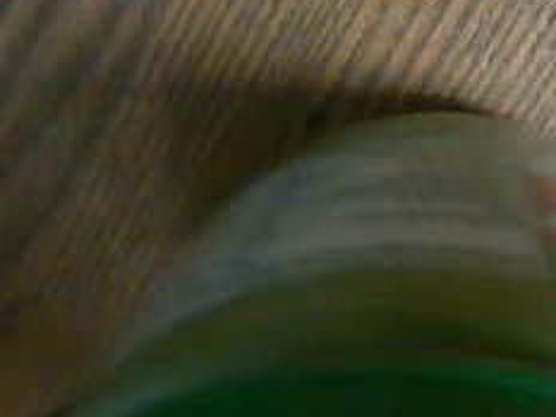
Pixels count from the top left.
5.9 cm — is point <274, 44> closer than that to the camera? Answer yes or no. no
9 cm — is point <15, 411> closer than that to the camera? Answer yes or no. no
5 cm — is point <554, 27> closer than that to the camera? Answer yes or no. no
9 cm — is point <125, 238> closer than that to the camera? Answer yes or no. no
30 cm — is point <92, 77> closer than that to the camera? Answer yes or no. yes
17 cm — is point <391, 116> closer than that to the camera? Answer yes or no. yes
